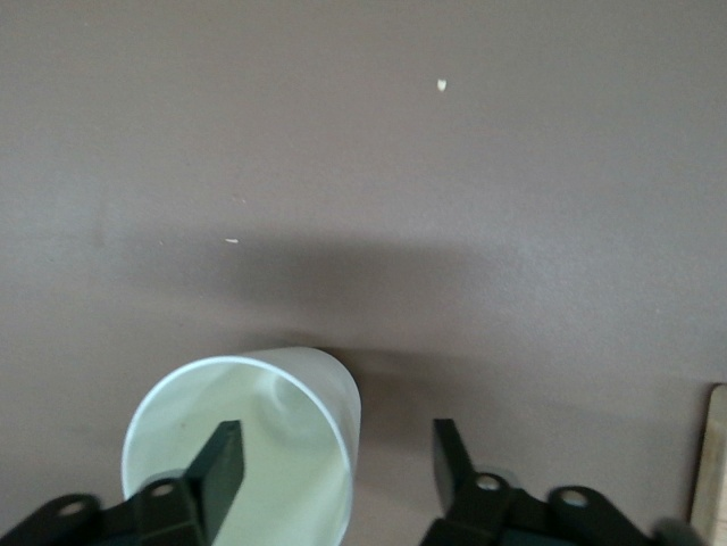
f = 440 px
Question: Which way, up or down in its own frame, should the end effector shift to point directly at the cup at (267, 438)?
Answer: down

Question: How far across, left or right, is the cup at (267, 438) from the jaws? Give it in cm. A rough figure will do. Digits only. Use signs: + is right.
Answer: -4

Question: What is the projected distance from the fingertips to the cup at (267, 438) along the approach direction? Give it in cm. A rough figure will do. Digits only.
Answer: 4

